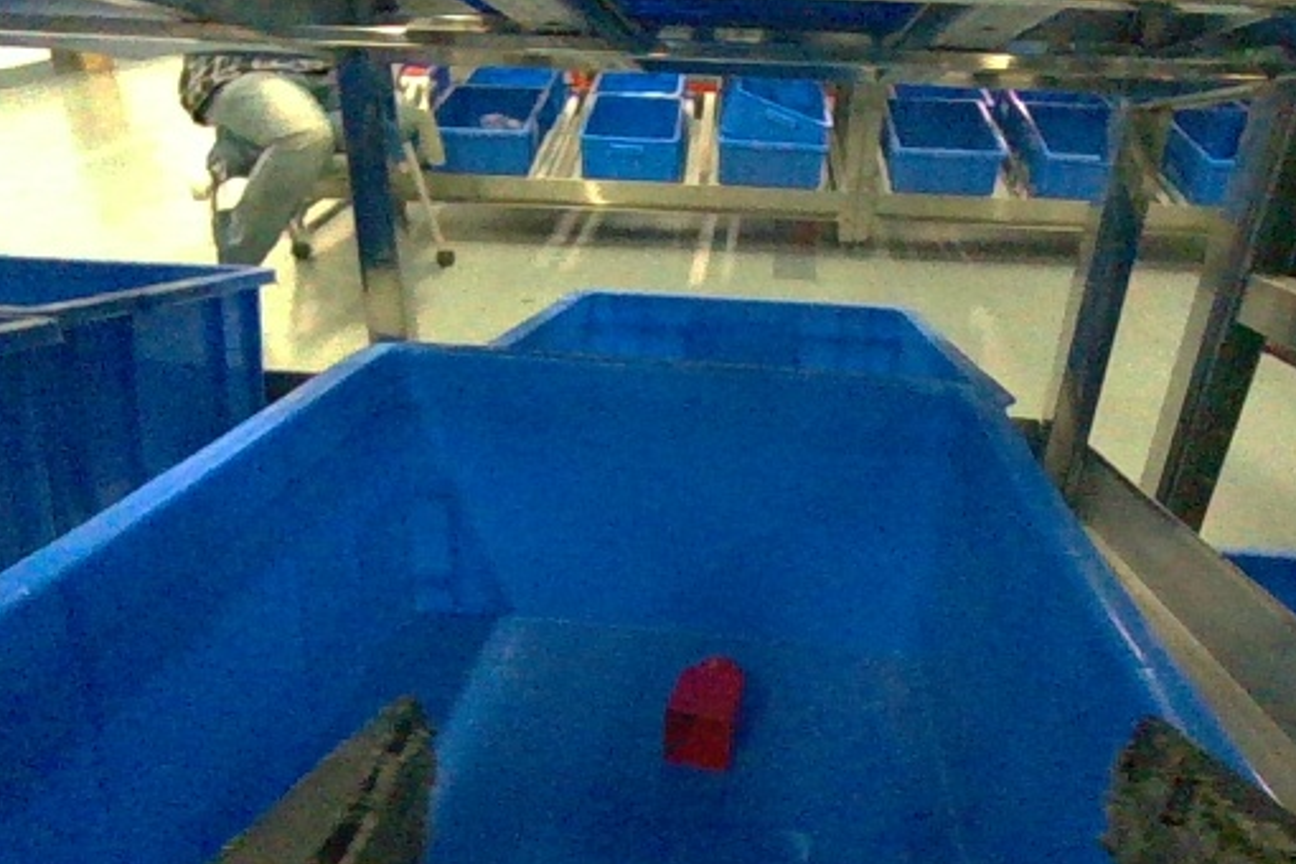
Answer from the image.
Relative to the blue box located at <133, 656>, is the red block located at <702, 712> on the left or the right in the image?
right
Is the red block located at <702, 712> thinner than 50 millimetres in width? Reply YES or NO.
YES
Which is true of the blue box located at <133, 656> compared with the red block located at <702, 712>: it is farther from the camera, or it is closer to the camera?
closer
